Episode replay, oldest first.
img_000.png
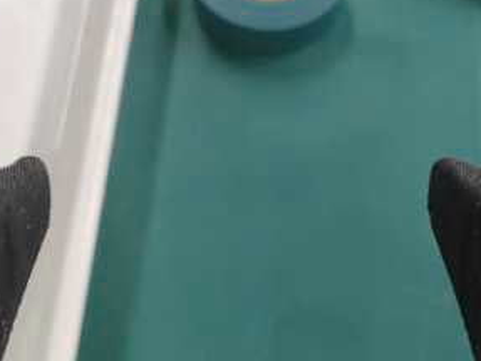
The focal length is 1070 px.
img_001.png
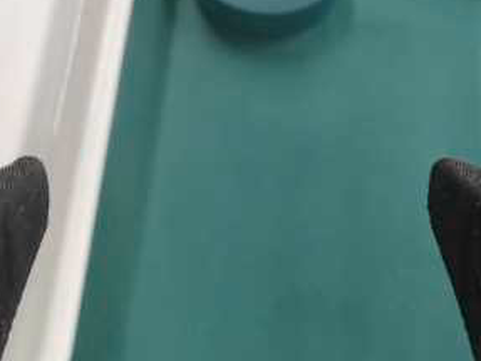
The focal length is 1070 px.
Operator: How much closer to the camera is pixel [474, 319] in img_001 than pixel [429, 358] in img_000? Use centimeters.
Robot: 26.9
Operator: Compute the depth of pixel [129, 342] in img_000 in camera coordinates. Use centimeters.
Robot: 41.4
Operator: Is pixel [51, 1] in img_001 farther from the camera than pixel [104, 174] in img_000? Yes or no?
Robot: yes
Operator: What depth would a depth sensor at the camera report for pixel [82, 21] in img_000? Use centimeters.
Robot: 49.0
